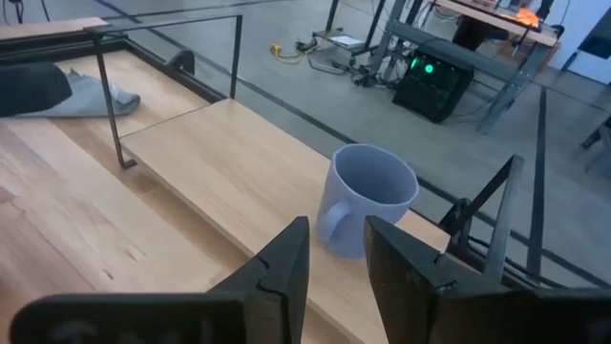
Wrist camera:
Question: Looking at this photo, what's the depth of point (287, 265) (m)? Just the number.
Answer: 0.07

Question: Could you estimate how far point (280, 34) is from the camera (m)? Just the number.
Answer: 3.44

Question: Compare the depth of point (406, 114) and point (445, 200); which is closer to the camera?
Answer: point (445, 200)

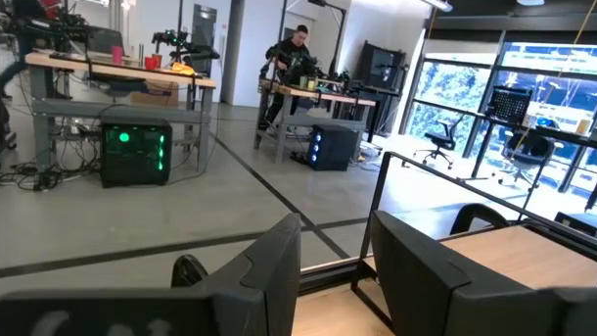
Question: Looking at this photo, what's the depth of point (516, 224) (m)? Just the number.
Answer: 0.60

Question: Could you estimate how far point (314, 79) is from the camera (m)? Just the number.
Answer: 3.45

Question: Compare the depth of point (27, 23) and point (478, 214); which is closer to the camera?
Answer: point (478, 214)

